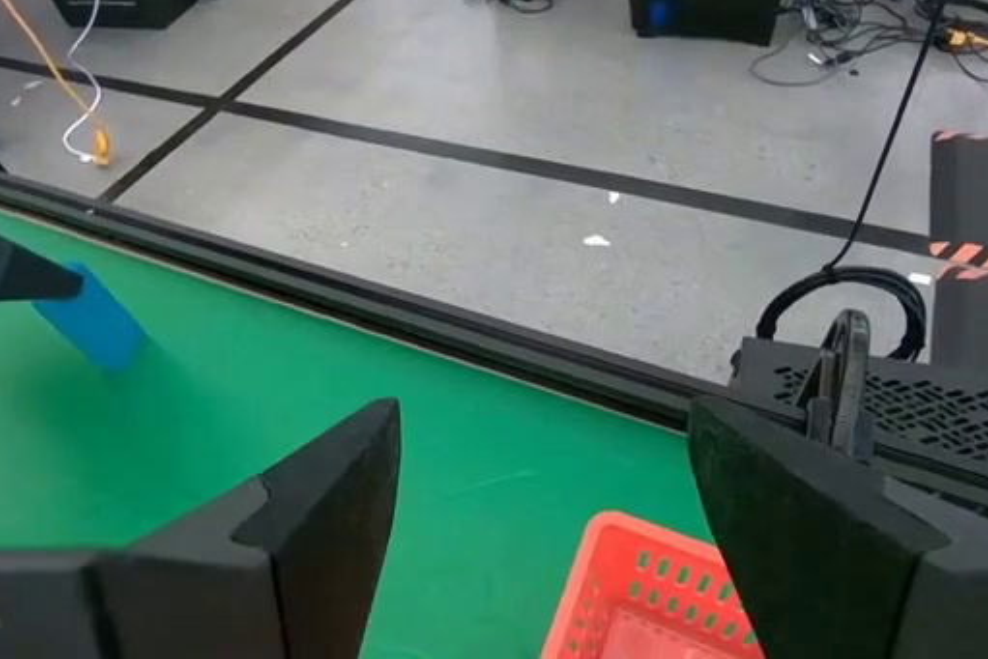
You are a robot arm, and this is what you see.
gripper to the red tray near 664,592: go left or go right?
right

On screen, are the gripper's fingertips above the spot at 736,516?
yep

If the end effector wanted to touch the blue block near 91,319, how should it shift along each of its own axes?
left by 0.226 m, down by 0.067 m, forward by 0.222 m

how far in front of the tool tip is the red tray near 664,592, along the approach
0.078 m

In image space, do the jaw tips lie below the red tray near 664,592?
nope

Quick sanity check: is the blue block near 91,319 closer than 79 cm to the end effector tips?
yep

